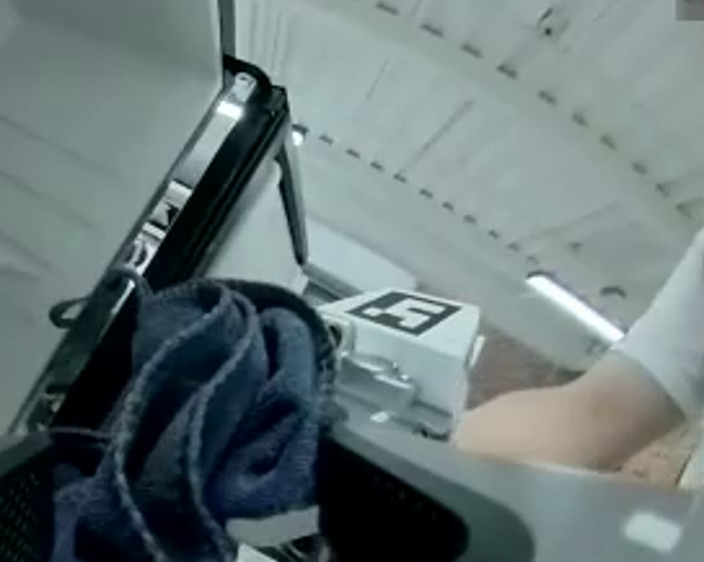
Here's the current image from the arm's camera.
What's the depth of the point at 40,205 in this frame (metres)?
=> 0.21
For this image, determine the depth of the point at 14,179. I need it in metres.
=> 0.21
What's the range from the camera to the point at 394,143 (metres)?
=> 3.12
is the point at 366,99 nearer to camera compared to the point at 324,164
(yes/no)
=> yes
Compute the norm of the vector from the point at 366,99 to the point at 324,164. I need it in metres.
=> 0.84
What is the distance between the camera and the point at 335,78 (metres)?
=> 2.64
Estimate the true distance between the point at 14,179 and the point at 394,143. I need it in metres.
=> 3.13
